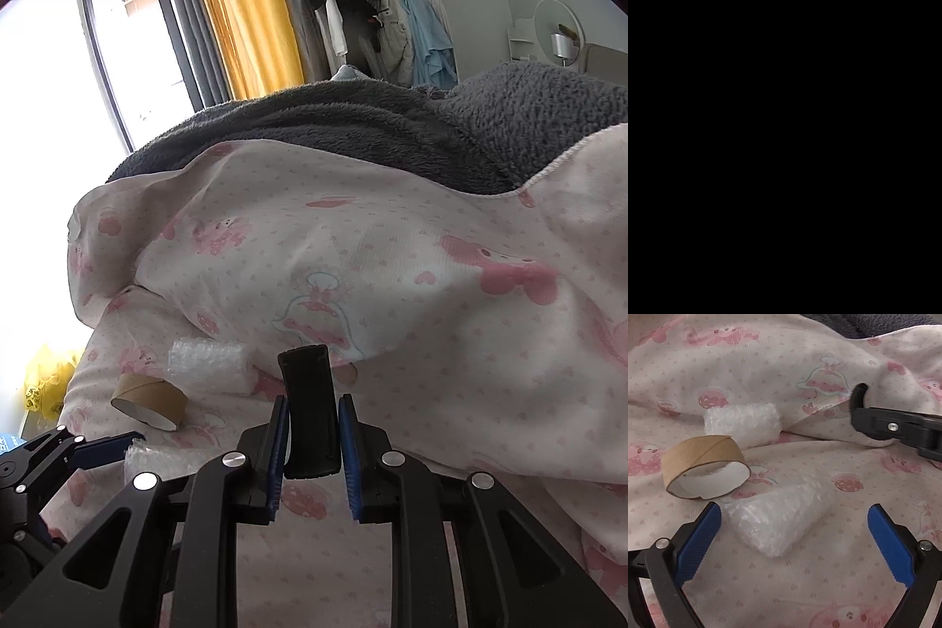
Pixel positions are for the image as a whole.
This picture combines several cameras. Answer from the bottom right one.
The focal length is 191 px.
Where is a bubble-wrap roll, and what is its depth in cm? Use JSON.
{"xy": [742, 425], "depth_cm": 13.8}
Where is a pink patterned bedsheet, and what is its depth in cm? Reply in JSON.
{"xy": [640, 376], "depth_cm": 13.2}
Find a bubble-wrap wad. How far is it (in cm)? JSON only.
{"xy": [777, 521], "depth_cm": 9.6}
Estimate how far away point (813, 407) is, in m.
0.175
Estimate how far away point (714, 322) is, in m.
0.156
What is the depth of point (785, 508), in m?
0.103
